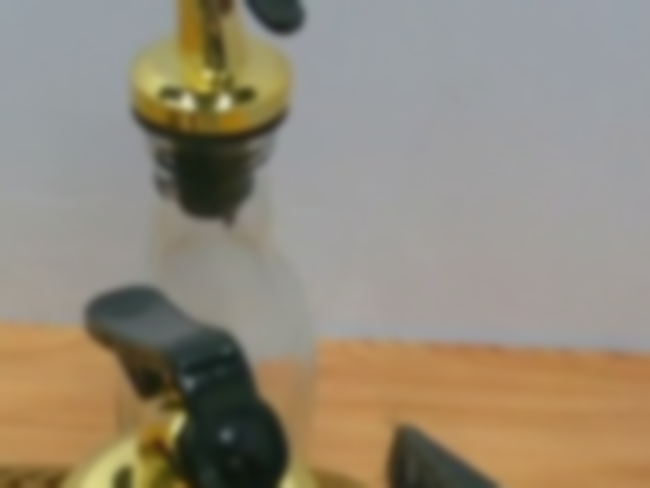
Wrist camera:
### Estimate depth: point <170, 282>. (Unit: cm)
23.1 centimetres.

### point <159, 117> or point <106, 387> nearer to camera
Point <159, 117>.

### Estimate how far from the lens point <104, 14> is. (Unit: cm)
42.3 centimetres.

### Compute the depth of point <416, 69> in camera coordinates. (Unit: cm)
45.0 centimetres.

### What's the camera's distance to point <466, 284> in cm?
52.7 centimetres.

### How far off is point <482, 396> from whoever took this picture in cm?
51.8 centimetres.

